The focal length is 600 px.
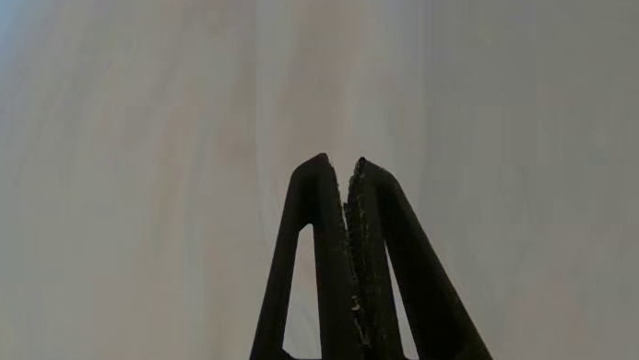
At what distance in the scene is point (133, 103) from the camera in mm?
308

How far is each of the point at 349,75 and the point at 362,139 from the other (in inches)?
1.09

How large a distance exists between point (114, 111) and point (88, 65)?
0.105 feet

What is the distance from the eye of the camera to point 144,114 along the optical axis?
0.30 m

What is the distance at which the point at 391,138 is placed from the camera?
0.24 m

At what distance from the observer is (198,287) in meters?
0.30

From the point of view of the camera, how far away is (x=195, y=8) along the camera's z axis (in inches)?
11.28

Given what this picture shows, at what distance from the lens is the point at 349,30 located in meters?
0.25

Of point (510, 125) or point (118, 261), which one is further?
point (118, 261)

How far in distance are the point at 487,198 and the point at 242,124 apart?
4.56 inches

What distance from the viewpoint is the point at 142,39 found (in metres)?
0.30

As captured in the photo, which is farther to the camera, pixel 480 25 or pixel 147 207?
pixel 147 207

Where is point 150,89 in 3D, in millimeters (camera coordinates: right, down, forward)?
(-86, -46, 302)

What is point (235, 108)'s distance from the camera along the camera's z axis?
0.28 m

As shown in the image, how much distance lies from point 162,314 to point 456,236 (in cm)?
16.1

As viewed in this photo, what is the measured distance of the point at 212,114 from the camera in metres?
0.28

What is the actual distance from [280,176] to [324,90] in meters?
0.04

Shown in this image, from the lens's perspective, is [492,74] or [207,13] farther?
[207,13]

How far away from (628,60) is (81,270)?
0.944ft

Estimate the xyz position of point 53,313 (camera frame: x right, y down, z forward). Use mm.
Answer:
(-158, 79, 344)

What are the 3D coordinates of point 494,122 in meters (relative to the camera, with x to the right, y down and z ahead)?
(0.065, -0.021, 0.225)
